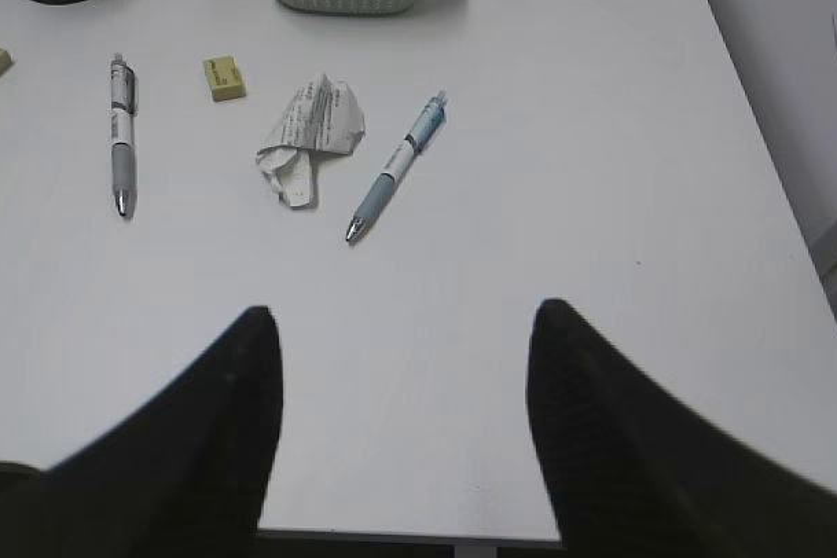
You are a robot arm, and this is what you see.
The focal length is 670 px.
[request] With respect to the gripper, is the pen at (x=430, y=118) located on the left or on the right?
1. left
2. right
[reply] 2. right
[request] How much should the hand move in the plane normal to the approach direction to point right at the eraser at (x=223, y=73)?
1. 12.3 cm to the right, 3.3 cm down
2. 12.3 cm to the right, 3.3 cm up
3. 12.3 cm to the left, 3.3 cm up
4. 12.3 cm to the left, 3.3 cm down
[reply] 4. 12.3 cm to the left, 3.3 cm down
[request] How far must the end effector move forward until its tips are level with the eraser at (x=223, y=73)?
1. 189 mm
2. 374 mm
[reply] 2. 374 mm
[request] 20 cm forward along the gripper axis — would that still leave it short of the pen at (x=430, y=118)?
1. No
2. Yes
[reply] 2. Yes
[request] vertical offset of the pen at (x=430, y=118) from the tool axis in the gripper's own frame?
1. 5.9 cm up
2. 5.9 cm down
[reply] 2. 5.9 cm down
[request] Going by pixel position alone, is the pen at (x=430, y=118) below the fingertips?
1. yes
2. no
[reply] 2. no
